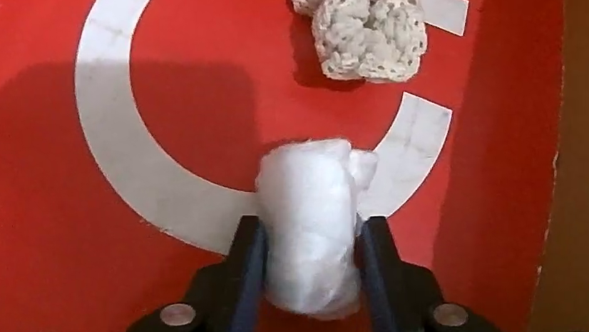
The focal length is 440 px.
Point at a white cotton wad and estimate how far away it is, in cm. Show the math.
Pixel: (311, 186)
Opposite edges: (298, 313), (321, 140)
Size in pixels = sqrt((321 - 298)^2 + (313 - 140)^2) = 175 px
True size ≈ 4.7 cm
Depth = focal length * true size / size in pixels = 440 * 4.7 / 175 = 11.8 cm
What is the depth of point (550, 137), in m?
0.127
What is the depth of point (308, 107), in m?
0.146
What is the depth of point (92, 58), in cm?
13.8
